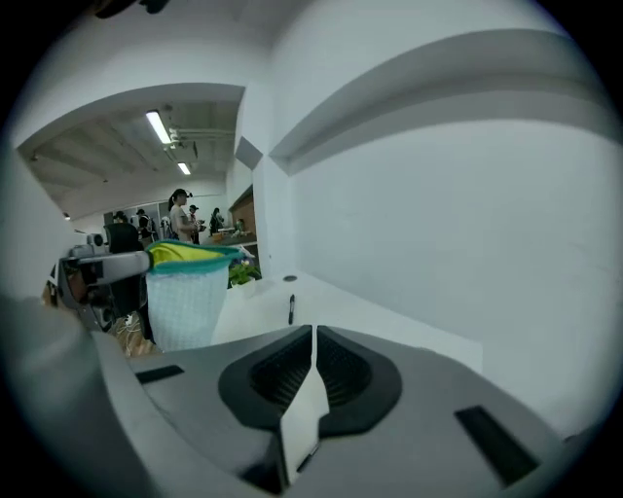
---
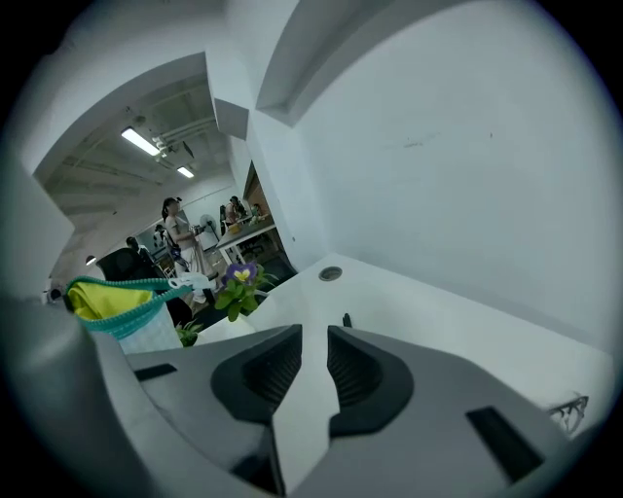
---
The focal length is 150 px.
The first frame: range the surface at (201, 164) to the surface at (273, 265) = 560 cm.
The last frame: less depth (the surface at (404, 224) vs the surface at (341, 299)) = The surface at (341, 299).
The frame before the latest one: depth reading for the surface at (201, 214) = 500 cm.
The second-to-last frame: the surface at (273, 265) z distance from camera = 109 cm.
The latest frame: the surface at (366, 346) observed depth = 7 cm.
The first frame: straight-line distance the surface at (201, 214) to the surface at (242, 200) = 375 cm.
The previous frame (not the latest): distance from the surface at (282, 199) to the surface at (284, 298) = 75 cm.
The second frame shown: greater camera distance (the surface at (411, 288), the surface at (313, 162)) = The surface at (313, 162).
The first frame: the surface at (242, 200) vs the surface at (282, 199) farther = The surface at (242, 200).
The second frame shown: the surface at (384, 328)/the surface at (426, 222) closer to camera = The surface at (384, 328).
